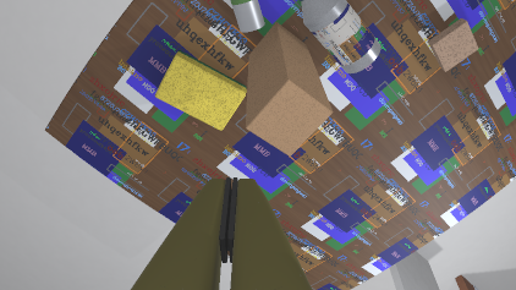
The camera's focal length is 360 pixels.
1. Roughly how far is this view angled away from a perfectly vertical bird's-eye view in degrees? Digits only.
34
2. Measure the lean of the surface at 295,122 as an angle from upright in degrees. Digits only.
90
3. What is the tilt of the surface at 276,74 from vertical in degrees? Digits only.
0
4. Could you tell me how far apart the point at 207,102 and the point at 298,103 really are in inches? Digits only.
8.5
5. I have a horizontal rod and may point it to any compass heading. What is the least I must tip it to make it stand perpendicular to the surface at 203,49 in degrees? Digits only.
90
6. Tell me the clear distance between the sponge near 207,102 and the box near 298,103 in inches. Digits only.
1.6
